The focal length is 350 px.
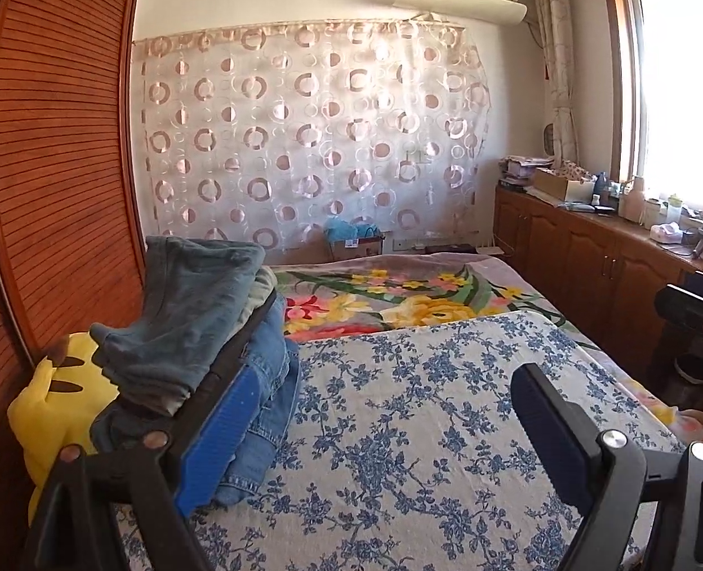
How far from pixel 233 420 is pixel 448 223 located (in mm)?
2303

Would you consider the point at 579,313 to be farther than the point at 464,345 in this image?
Yes

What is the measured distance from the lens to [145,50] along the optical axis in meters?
1.48

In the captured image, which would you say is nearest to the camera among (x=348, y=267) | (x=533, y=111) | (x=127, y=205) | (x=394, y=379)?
(x=394, y=379)

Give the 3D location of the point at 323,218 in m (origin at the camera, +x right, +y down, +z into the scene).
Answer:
(-0.181, -0.419, 2.147)

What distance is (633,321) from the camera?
1.16m

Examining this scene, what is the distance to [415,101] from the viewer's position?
1.91 meters

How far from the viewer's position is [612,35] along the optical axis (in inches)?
46.71

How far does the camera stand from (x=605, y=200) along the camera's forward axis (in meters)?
1.54

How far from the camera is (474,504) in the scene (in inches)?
10.68

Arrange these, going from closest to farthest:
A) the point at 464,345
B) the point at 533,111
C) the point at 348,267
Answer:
the point at 464,345, the point at 348,267, the point at 533,111

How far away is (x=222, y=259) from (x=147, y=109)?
197.1 centimetres

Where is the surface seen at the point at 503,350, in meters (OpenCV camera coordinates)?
(0.233, 0.103, 0.495)

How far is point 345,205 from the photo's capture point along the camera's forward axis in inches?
84.45

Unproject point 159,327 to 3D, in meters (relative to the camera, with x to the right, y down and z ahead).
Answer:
(-0.193, 0.043, 0.309)

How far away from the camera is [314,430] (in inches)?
15.02

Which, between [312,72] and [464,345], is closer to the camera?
[464,345]

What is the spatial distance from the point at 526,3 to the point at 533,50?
0.38m

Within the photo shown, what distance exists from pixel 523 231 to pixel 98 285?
7.200ft

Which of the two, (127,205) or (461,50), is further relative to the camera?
(461,50)

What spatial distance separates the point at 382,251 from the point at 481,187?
0.84 metres

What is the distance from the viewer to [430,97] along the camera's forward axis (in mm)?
1907

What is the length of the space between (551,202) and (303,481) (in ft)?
6.29
